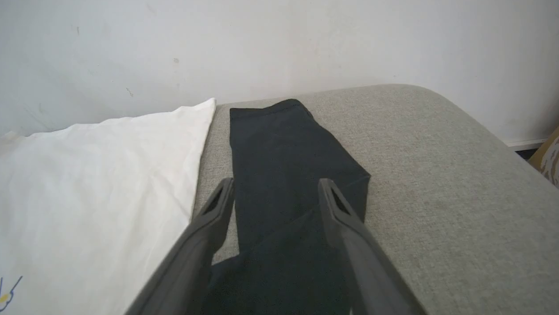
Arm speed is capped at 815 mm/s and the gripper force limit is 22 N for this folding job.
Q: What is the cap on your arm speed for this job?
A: 815 mm/s
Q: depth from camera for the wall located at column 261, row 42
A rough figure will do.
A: 403 mm.
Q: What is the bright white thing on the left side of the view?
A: It is a piece of white fabric laid out flat, possibly a garment.
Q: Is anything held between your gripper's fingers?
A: No, the fingers are open and nothing appears to be held between them.
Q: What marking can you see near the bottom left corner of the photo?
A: There is a small drawing or print in blue and yellow on the white fabric.
